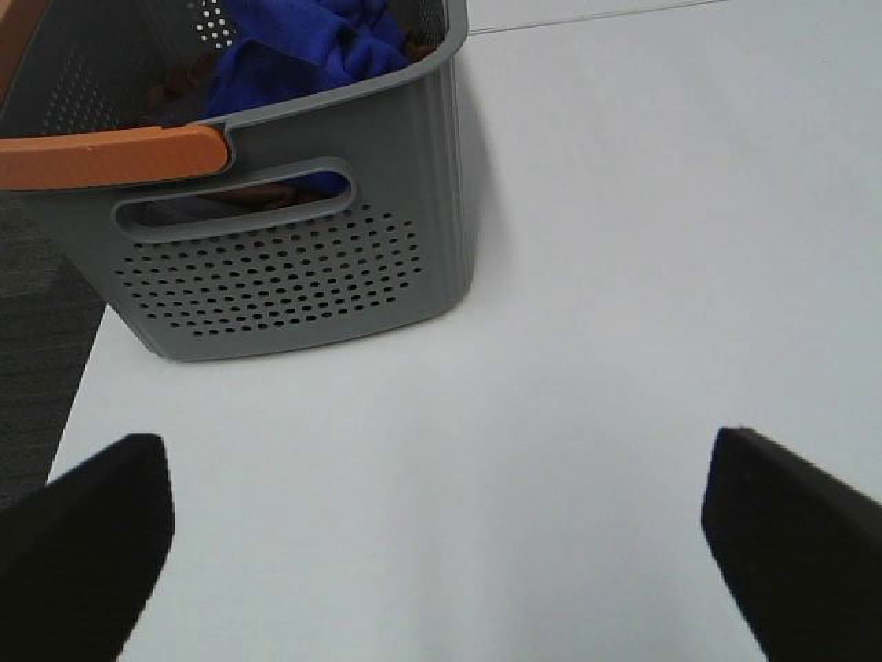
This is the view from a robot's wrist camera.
1. Is the towel at 309,47 within 22 centimetres of the gripper's fingertips, taking the shortest straight path?
no
2. Depth from the camera, the towel at 309,47 as reference: is the orange handle at 112,156 farther or closer?
closer
3. Please indicate whether the gripper jaws are to the right or left of the grey perforated basket at 274,275 in the image.
right
4. Which direction on screen, down or up, brings the orange handle at 112,156 to the grey perforated basket at 274,275?
down
